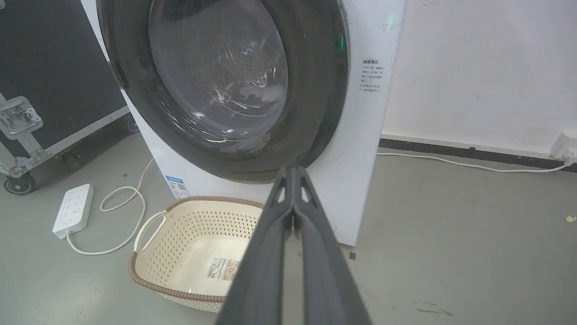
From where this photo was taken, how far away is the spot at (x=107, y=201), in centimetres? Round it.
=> 84 centimetres
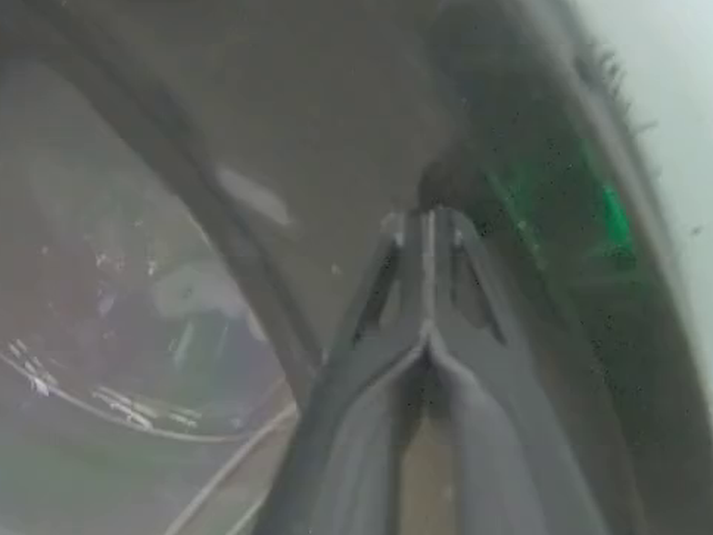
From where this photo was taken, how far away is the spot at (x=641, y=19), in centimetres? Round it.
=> 11 centimetres
